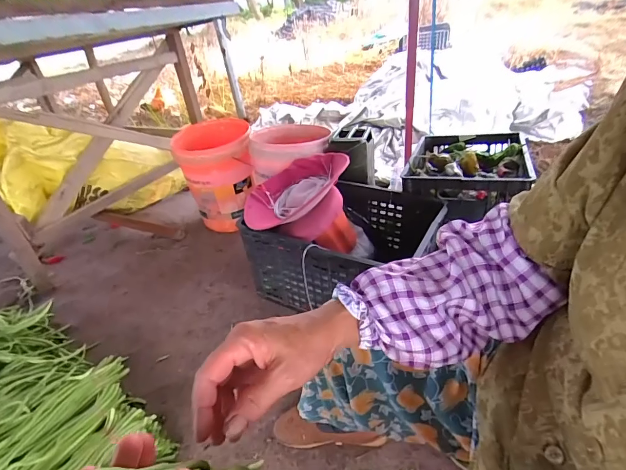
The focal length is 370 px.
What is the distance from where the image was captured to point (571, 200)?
243 mm

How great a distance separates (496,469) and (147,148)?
166.4cm

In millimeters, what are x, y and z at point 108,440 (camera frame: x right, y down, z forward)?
(-401, 403, 723)

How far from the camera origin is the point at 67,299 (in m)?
1.216

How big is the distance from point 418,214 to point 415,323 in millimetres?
835

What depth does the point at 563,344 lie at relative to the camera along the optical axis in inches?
11.62

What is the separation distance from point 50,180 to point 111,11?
0.638 m

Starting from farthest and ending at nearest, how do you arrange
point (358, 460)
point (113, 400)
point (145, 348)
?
point (145, 348), point (113, 400), point (358, 460)

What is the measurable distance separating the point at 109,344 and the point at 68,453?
33.8 centimetres

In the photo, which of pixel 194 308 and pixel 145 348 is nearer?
pixel 145 348

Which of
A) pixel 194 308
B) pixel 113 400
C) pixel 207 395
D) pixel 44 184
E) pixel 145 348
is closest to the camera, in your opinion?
pixel 207 395

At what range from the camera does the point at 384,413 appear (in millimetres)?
499

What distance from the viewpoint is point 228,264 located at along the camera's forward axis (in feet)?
4.304

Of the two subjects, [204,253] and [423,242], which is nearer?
[423,242]

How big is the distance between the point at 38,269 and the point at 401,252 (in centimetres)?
120.0

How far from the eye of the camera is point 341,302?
1.037ft

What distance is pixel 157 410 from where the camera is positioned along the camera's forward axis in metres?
0.855

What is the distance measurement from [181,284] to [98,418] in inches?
20.22

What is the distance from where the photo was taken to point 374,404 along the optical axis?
49.0cm

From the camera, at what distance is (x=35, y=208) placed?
126.0 centimetres

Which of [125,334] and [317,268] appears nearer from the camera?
[317,268]

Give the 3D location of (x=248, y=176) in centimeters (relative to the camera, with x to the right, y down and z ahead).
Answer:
(-24.3, -22.3, 139.5)

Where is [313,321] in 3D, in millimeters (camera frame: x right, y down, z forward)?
(0, 72, 308)
